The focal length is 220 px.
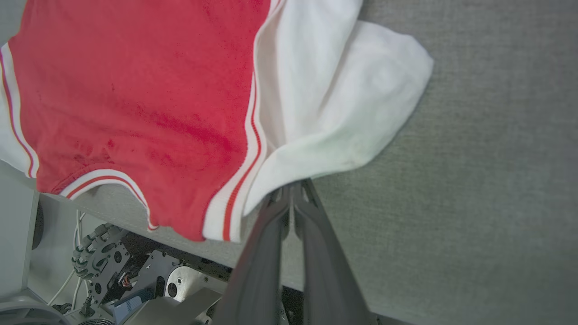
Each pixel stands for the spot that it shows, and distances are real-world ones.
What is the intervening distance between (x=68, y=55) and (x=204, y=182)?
0.181m

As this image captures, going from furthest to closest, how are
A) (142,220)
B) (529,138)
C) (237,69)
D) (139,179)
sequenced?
(142,220), (139,179), (237,69), (529,138)

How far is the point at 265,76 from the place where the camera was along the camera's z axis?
0.125 metres

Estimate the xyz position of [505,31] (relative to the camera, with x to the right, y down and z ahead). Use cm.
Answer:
(10.0, -5.9, 9.4)

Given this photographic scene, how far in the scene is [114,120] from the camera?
0.568 feet

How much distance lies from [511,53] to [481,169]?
2.15 inches

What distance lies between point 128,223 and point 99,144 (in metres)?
0.076

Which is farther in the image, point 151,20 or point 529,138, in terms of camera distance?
point 151,20

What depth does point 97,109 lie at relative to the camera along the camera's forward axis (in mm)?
178

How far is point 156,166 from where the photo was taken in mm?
162

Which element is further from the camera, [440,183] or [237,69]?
[237,69]

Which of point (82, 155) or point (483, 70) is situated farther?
point (82, 155)

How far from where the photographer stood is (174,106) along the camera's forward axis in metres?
0.156

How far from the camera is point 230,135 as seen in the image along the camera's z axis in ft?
0.481

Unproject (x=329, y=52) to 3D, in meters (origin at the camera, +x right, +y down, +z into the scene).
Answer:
(0.021, -0.055, 0.110)

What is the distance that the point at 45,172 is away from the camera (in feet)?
0.680

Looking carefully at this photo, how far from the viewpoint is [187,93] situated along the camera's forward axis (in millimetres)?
153

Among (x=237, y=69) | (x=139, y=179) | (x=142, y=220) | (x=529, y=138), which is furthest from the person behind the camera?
(x=142, y=220)

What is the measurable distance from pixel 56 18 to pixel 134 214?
0.657ft

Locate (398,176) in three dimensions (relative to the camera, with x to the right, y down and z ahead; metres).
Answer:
(0.061, 0.009, 0.121)

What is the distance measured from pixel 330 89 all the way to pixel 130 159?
6.22 inches

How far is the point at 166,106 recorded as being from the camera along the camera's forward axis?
157 mm
